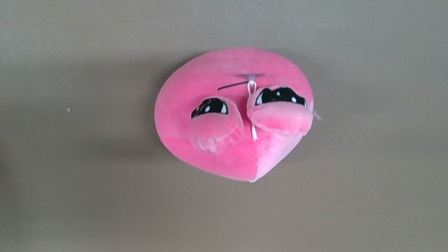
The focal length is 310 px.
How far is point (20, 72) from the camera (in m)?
0.428
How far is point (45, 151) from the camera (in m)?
0.469
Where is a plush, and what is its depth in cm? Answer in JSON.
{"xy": [233, 110], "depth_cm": 26.6}
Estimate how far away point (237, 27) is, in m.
0.406
